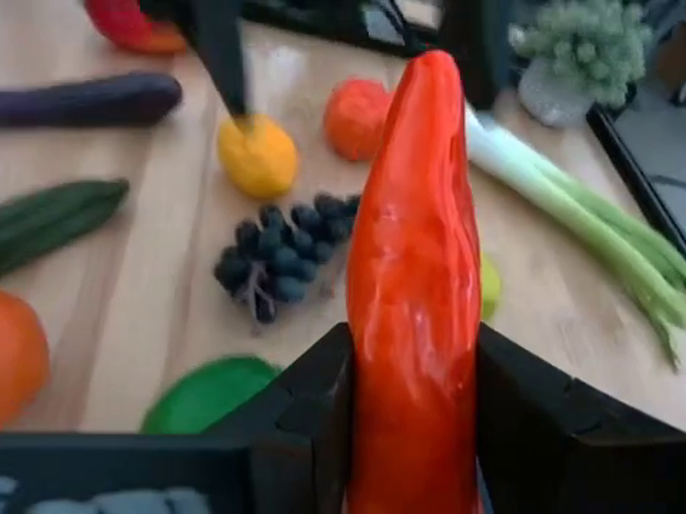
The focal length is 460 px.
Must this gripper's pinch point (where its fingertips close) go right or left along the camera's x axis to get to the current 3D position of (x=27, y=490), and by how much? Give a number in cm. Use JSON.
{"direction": "left", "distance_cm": 3.9}

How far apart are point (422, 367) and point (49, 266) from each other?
11.66 inches

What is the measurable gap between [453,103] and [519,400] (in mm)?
62

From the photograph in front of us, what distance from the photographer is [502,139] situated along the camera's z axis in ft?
1.50

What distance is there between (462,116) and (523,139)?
1.645 ft

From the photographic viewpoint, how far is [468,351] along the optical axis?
88mm

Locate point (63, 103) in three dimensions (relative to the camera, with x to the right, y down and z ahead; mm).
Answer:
(-211, -116, 355)

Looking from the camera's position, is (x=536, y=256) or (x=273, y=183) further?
(x=536, y=256)

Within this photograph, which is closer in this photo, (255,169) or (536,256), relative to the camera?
(255,169)

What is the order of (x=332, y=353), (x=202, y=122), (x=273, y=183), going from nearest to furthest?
(x=332, y=353) → (x=273, y=183) → (x=202, y=122)

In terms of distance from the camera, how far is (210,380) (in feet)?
0.75

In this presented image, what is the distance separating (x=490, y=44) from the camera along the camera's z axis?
5.06 inches

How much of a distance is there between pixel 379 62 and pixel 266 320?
15.55 inches

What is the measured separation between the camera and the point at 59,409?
25.4 cm

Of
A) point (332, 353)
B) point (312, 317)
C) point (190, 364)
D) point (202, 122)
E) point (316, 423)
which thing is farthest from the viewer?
point (202, 122)

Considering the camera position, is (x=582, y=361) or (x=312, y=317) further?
(x=582, y=361)

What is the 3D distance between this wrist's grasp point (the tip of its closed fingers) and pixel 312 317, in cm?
22.5

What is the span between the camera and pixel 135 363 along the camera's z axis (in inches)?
10.98

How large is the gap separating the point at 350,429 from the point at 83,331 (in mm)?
251

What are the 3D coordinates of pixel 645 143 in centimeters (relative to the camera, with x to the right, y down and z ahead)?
(162.0, -60.9, 240.1)

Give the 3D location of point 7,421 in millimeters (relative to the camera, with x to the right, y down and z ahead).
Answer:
(-166, 82, 232)

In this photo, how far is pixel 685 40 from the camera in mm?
2809

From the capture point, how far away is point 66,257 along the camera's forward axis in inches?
12.11

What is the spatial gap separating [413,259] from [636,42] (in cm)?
57.5

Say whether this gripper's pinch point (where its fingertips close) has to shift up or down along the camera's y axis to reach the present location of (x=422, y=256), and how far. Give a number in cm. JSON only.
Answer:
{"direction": "up", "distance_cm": 1.9}

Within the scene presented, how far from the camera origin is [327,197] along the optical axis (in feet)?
1.15

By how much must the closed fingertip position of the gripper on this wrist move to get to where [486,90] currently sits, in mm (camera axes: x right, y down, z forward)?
(27, -67, 23)
